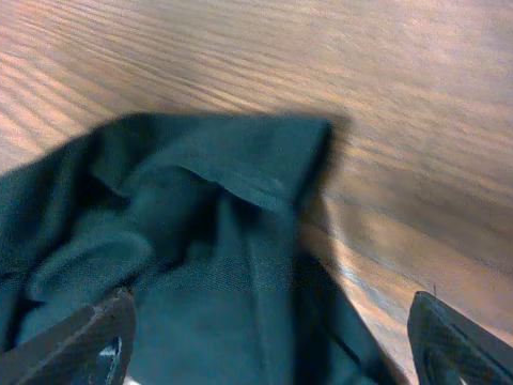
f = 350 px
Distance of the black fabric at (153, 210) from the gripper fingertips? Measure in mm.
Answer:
Around 109 mm to the black fabric at (153, 210).
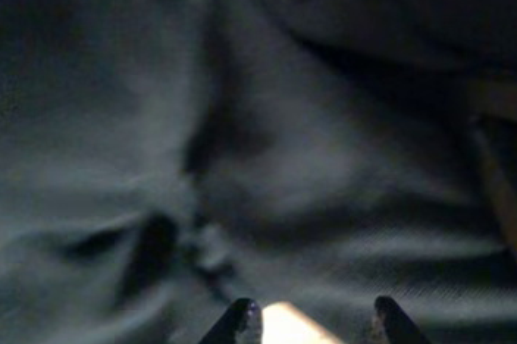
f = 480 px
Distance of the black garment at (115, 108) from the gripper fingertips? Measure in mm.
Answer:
Around 116 mm to the black garment at (115, 108).
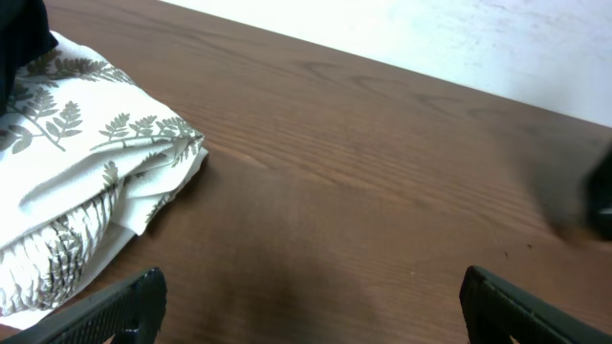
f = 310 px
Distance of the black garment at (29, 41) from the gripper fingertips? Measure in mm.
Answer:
Around 186 mm to the black garment at (29, 41).
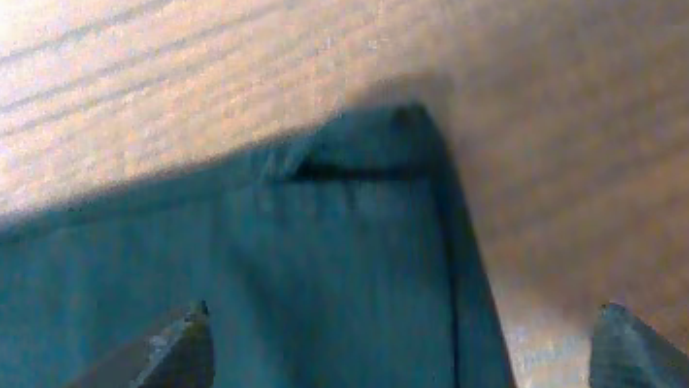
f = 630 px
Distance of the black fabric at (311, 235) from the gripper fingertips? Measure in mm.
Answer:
Around 74 mm to the black fabric at (311, 235).
